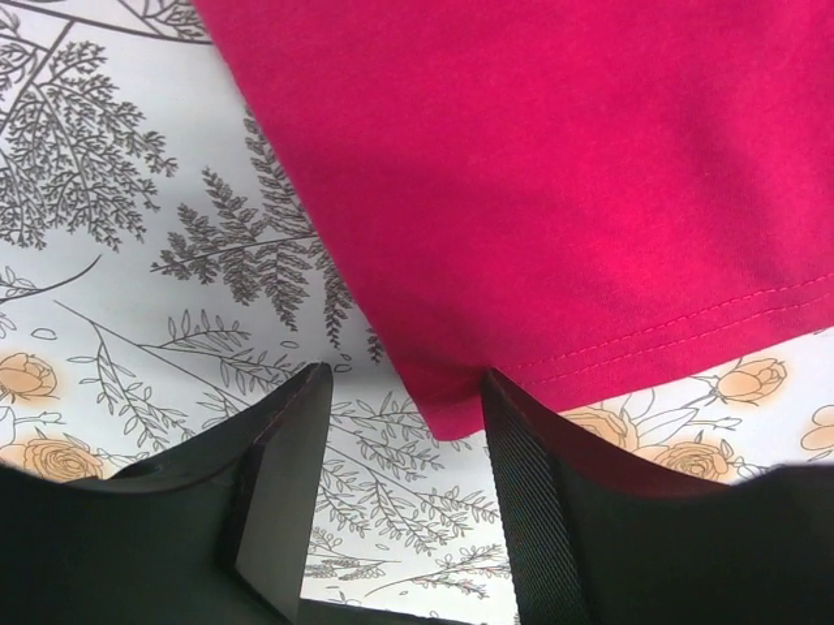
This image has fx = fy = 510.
(1) Cropping away the half of the image without the part of the fabric at pixel x=580, y=192, which half would be kept, right or left?
Solution: right
(2) Which way should the wrist camera pan, right or left, to push the fabric at pixel x=580, y=192 out of the image soonest?
Solution: left
